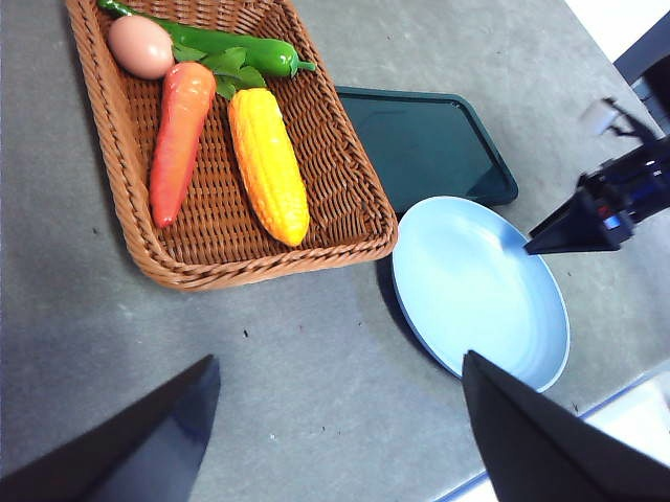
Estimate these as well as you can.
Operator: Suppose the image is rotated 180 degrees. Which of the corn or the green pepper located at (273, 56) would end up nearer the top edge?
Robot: The corn
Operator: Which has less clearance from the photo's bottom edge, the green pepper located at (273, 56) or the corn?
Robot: The corn
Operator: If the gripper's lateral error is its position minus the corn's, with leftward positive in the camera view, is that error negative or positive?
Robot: Negative
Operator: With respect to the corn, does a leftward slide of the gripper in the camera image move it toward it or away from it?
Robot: Toward it
